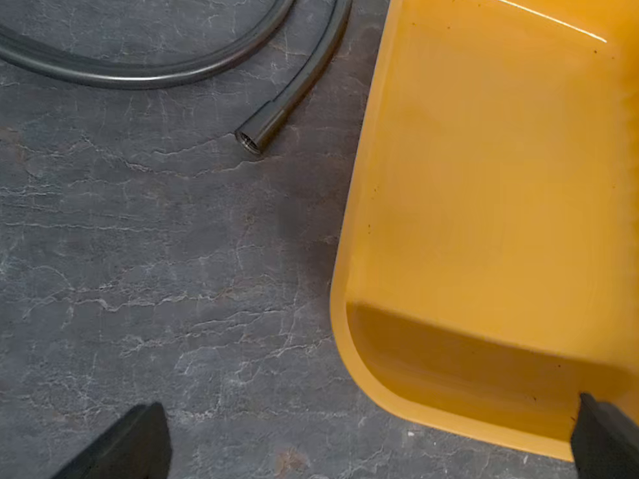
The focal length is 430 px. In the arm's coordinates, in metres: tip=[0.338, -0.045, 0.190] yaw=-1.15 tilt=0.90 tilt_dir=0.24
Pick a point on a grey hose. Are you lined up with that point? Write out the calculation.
Grey hose: at (128, 76)
Where the gripper would land if lowered vertically: (295, 406)
Gap right in the image ≈ -0.122 m
Gap up in the image ≈ 0.184 m
Image right, in the arm's axes = (cos(yaw), sin(yaw)) = (cos(-1.15), sin(-1.15)) = (0.408, -0.913)
Image up, in the arm's axes = (-sin(yaw), cos(yaw)) = (0.913, 0.408)
Move = gap right · image right + gap up · image up = -0.122 · (0.408, -0.913) + 0.184 · (0.913, 0.408) = (0.118, 0.186) m
Goal = tip + move = (0.338, -0.045) + (0.118, 0.186) = (0.456, 0.141) m
Distance to move = √(0.118² + 0.186²) = 0.220 m
Lined up (within 0.02 m)? 0.220 ≥ 0.02, so no
